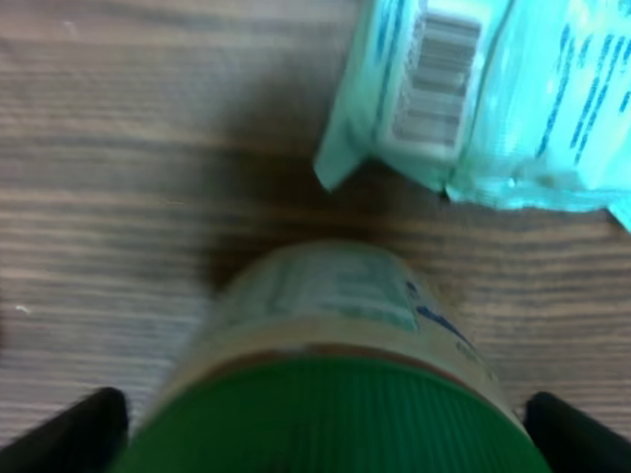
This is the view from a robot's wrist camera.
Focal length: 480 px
**What's the 3D distance the spot at (380, 158) to the spot at (302, 55)?
A: 132 millimetres
B: 30 millimetres
C: 276 millimetres
D: 63 millimetres**
B: 30 millimetres

**Looking at this photo, is the spot at (158, 80) farther from the camera than the spot at (296, 330)?
A: No
B: Yes**
B: Yes

**Camera-to-spot at (302, 55) range?
A: 184 millimetres
B: 110 millimetres
C: 66 millimetres
D: 39 millimetres**
B: 110 millimetres

**Depth-wise, which is further back, the spot at (380, 158) or the spot at (602, 438)?
A: the spot at (380, 158)
B: the spot at (602, 438)**
A: the spot at (380, 158)

